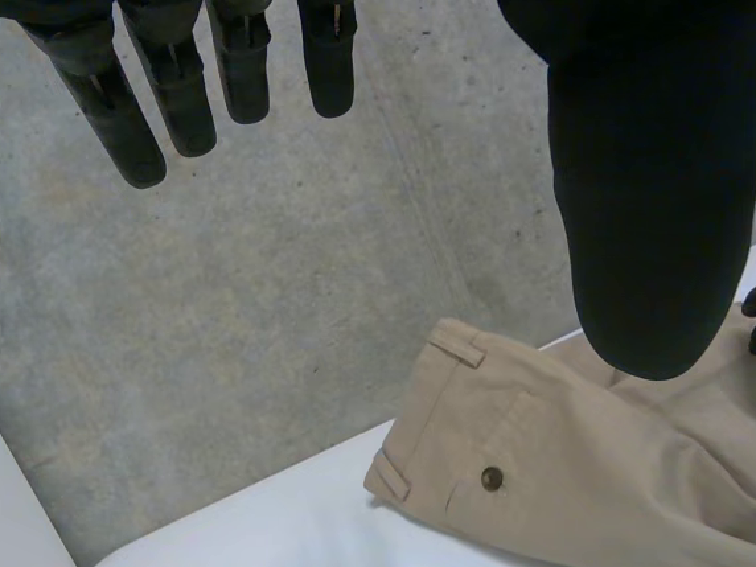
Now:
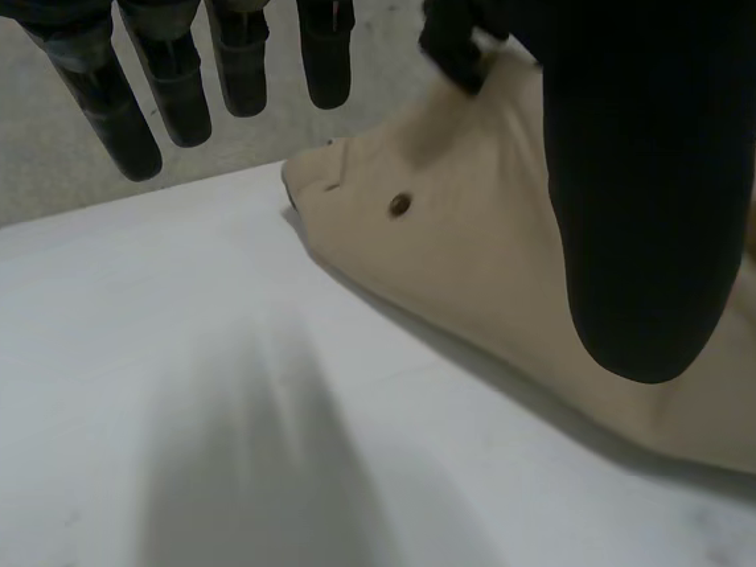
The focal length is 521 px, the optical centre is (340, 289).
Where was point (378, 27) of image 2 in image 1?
[530, 235]
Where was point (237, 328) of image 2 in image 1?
out of view
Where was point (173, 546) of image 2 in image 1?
out of view
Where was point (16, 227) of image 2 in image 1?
[192, 521]
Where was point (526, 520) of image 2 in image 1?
out of view
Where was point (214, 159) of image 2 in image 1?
[383, 405]
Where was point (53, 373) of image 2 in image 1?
out of view
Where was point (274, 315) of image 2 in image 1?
out of view
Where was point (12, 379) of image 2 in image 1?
out of view
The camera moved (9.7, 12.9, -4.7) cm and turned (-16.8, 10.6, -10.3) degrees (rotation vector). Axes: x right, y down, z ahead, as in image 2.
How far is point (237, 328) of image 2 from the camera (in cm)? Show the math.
In image 1: out of view, so can't triangulate
Depth by eye ≈ 34.6 cm
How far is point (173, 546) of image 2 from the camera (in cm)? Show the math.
In image 1: out of view, so can't triangulate
Depth by eye ≈ 20.1 cm
